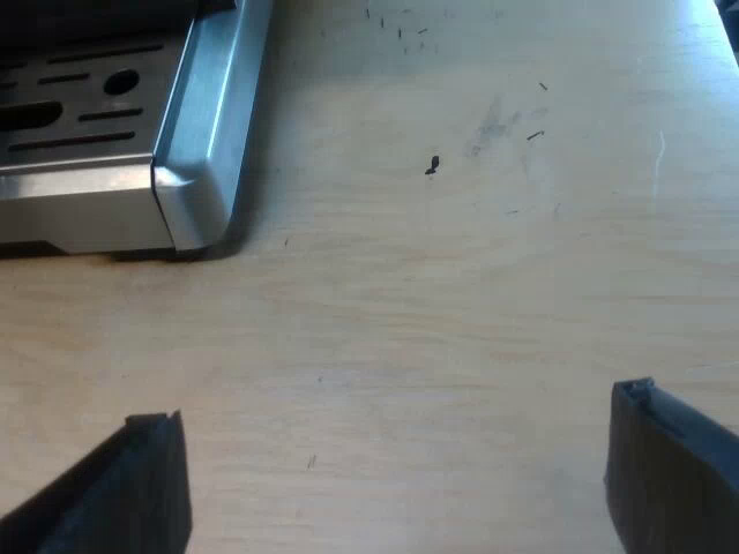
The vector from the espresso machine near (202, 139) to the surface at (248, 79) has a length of 6.1cm.
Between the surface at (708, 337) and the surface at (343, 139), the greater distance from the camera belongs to the surface at (343, 139).
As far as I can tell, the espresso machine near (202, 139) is 33.6cm from the camera.
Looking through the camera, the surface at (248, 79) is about 38.0cm away.
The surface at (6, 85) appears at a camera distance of 37.7cm.
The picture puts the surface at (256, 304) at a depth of 34.1cm.
